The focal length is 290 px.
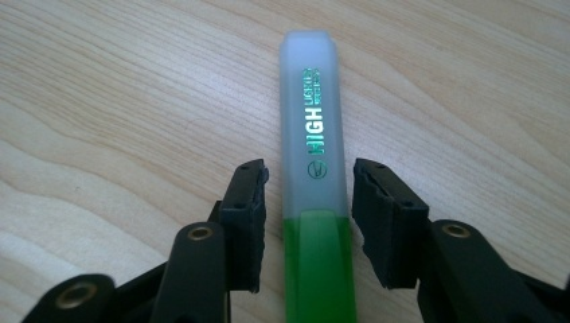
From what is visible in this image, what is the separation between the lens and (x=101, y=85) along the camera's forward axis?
0.134 metres

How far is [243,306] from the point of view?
0.356 feet

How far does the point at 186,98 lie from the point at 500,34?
0.157 metres

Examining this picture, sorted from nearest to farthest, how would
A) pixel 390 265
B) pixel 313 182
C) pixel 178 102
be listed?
pixel 390 265 → pixel 313 182 → pixel 178 102

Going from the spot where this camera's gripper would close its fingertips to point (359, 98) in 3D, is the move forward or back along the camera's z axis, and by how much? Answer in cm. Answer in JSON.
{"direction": "forward", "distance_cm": 2.1}

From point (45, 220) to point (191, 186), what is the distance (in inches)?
2.32

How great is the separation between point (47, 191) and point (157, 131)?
0.163ft

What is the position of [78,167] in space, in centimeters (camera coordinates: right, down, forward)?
(-8.7, 0.3, 12.2)

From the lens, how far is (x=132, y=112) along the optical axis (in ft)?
0.427

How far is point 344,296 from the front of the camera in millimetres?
79

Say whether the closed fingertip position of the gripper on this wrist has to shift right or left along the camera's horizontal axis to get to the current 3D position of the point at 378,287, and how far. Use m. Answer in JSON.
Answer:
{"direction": "right", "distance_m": 0.027}

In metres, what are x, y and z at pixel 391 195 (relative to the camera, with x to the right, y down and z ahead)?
(0.027, 0.009, 0.074)

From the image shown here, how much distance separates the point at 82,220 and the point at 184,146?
49mm

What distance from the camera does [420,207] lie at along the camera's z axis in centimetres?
6.8

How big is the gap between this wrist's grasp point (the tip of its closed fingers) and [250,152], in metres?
0.029

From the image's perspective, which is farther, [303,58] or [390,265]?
[303,58]

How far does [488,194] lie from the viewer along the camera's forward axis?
0.122 meters

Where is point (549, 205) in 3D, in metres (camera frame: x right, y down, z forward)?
(0.110, 0.018, 0.121)

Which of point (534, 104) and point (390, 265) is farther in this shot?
point (534, 104)

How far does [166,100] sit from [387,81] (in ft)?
0.337

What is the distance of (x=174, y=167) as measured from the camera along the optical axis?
0.123 m

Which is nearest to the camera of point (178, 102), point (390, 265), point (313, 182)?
point (390, 265)

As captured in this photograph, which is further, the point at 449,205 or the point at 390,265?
the point at 449,205

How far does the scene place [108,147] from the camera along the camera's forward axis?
125 mm

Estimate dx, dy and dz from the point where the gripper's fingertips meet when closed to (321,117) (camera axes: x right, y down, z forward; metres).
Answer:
(0.006, -0.024, 0.003)

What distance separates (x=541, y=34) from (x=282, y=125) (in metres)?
0.139

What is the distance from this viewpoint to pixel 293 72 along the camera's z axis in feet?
0.395
